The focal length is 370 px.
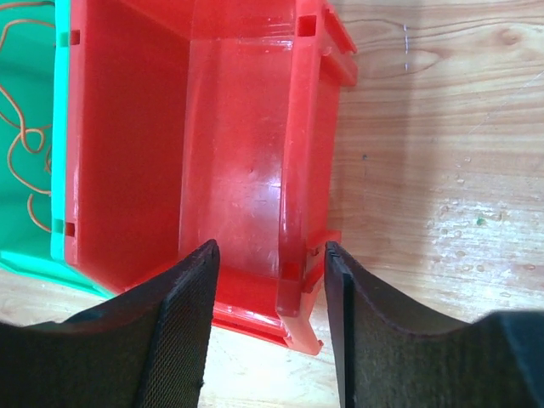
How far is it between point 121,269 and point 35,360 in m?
0.168

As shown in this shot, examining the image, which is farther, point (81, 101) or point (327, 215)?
point (327, 215)

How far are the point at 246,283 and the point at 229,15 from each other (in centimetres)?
15.2

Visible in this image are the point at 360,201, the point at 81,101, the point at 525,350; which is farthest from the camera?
the point at 360,201

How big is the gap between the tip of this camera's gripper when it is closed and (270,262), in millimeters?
77

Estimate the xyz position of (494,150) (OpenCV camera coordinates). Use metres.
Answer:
(0.109, -0.026, 0.174)

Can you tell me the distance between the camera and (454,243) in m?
0.184

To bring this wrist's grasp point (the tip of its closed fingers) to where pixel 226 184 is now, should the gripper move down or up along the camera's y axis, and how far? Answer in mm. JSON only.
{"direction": "up", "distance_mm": 31}

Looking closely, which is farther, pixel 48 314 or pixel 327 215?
pixel 48 314

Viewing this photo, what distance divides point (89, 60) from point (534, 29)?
0.681ft

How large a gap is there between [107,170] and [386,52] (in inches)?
6.20

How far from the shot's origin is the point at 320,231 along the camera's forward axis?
0.182m

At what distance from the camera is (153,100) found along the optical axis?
0.211 m

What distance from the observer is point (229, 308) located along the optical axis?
191mm

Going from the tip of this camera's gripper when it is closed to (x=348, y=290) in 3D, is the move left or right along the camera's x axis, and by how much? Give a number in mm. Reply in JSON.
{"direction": "right", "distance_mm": 20}

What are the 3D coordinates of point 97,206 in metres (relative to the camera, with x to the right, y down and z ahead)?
(-0.087, 0.001, 0.185)

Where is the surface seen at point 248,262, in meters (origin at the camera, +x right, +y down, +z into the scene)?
(-0.014, 0.036, 0.230)

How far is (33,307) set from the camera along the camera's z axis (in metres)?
0.321

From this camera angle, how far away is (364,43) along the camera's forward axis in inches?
7.67

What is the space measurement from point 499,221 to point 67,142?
8.38 inches

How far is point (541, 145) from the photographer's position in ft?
0.543

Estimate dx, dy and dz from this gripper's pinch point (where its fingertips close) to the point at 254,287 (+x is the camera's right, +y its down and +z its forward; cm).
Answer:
(-1.0, 2.9, 6.1)

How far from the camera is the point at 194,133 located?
23.7cm

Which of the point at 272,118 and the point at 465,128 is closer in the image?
the point at 465,128

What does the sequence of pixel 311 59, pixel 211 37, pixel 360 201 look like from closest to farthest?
1. pixel 311 59
2. pixel 360 201
3. pixel 211 37

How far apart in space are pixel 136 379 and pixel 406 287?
16.2 cm

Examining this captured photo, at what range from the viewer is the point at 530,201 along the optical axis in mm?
169
